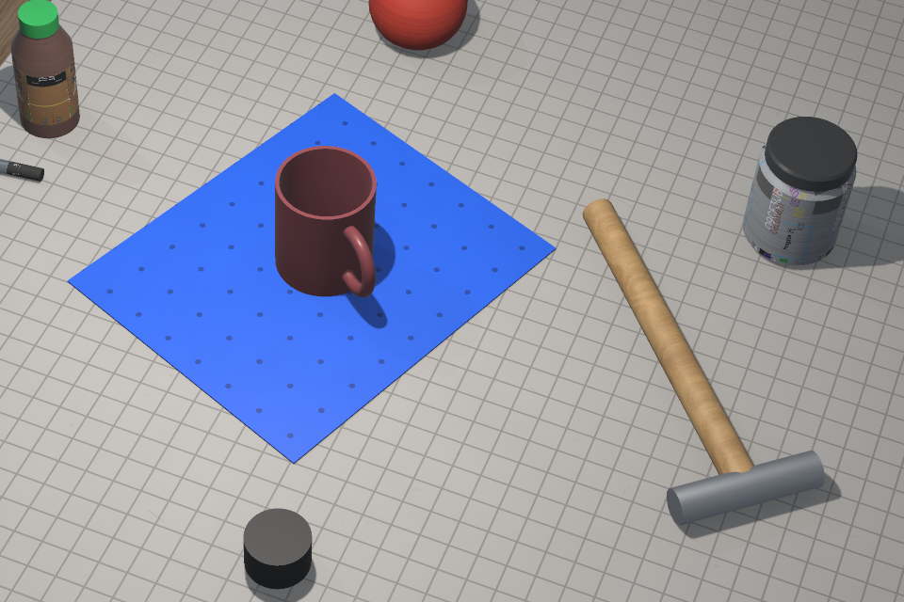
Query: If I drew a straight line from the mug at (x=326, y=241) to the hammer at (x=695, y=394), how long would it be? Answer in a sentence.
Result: The distance of the mug at (x=326, y=241) from the hammer at (x=695, y=394) is about 0.29 m.
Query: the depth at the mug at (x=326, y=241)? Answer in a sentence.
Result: Looking through the camera, the mug at (x=326, y=241) is about 1.53 m away.
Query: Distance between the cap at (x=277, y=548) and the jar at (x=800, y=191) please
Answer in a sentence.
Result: Between the cap at (x=277, y=548) and the jar at (x=800, y=191), the distance is 0.48 m.
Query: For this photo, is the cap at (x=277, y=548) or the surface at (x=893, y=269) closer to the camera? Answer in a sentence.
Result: Depth-wise, of the cap at (x=277, y=548) and the surface at (x=893, y=269), the nearer is the cap at (x=277, y=548).
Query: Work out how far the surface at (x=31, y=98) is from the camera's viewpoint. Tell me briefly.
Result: The depth at the surface at (x=31, y=98) is 1.64 m.
